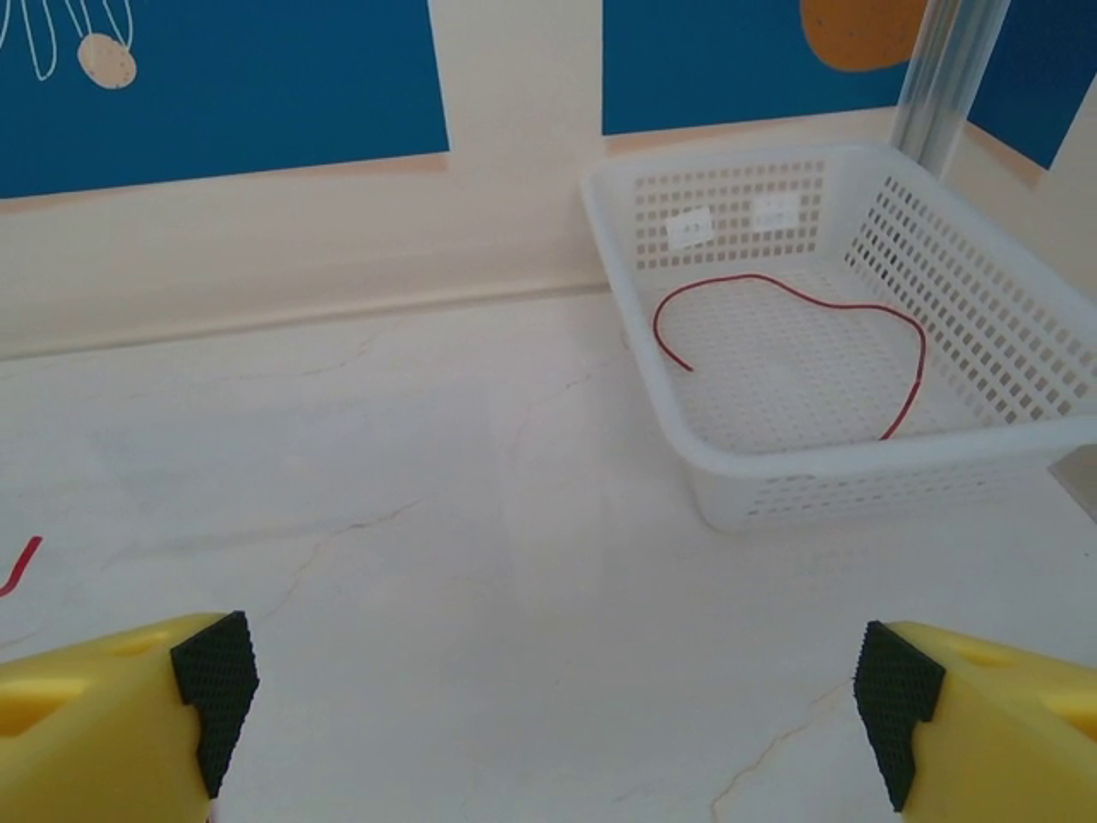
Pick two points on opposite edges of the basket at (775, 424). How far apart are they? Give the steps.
Physical span ≈ 26.6 cm
Opposite edges: (632, 350), (1078, 294)
Span in the image = √((1078 - 632)² + (350 - 294)²) = 450 px
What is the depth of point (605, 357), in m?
0.538
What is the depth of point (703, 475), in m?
0.356
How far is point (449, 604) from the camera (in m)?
0.386
